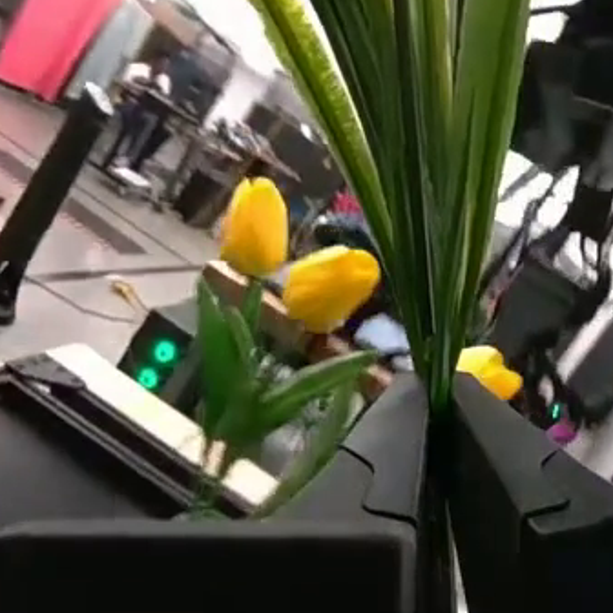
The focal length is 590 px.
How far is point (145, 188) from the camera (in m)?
5.51
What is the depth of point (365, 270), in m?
0.28
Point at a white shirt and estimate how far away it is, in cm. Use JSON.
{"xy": [135, 72], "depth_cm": 525.7}
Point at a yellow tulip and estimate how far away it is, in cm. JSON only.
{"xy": [254, 239], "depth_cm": 29.8}
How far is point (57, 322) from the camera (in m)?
2.63
